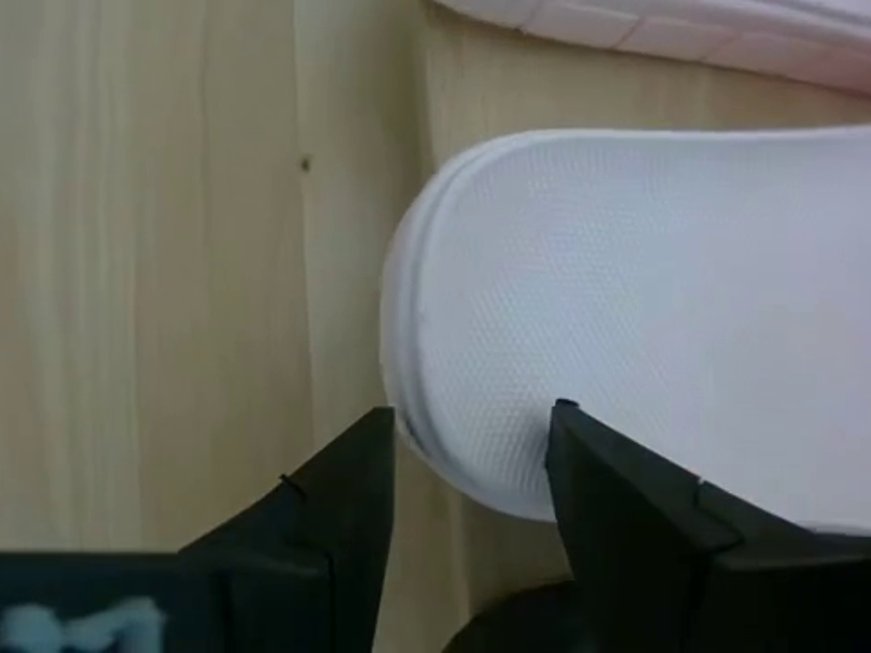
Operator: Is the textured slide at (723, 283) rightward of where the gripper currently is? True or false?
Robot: true
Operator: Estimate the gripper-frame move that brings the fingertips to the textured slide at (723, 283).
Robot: right by 54 mm, up by 22 mm, forward by 22 mm
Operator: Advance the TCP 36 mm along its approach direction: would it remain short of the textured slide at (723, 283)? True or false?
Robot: false
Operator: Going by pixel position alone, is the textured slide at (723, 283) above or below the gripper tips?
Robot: above
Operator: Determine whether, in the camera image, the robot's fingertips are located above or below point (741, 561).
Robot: above
